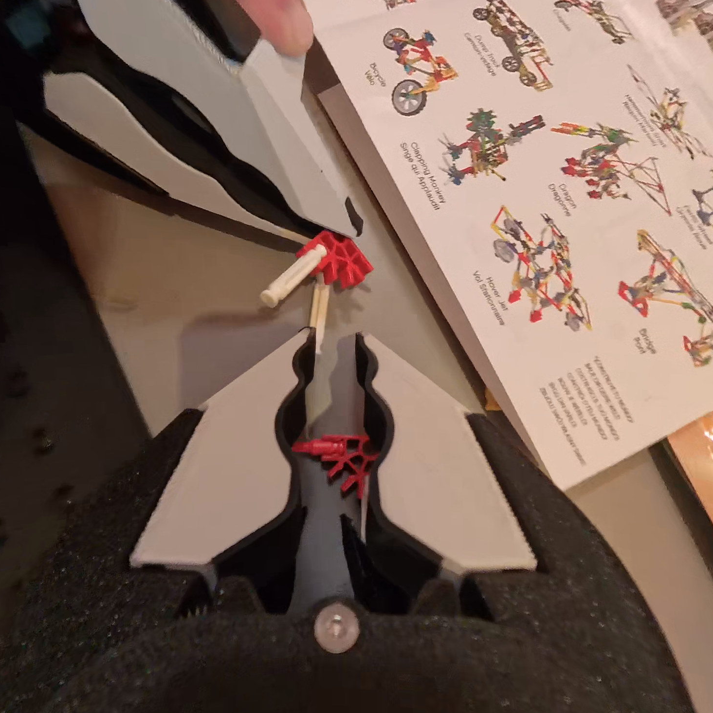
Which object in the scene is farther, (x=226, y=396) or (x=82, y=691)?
(x=226, y=396)

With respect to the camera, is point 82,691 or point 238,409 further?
point 238,409

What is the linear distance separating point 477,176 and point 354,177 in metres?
0.052

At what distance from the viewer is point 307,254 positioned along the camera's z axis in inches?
5.47

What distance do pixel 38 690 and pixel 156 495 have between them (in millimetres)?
30

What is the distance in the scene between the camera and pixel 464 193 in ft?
0.489

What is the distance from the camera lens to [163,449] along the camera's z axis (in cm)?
8.1

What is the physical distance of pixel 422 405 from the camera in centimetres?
9.8

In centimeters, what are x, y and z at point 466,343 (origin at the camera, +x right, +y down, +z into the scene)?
(4.2, -0.4, 15.4)

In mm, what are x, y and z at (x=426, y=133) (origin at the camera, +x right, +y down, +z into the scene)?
(25, -82, 151)

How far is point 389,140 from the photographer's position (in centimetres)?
14.9

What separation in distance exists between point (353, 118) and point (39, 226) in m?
0.135

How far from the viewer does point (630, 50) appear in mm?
176

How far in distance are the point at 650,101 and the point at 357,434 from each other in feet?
0.584

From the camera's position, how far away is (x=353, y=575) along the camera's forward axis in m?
0.146

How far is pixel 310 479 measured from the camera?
15.2 centimetres

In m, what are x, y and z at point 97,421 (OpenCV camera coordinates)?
(-0.092, 0.024, 0.134)

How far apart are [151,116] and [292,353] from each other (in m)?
0.087

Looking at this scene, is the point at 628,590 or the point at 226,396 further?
the point at 226,396

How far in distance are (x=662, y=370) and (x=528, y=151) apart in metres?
0.093

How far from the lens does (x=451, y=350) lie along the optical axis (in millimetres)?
164
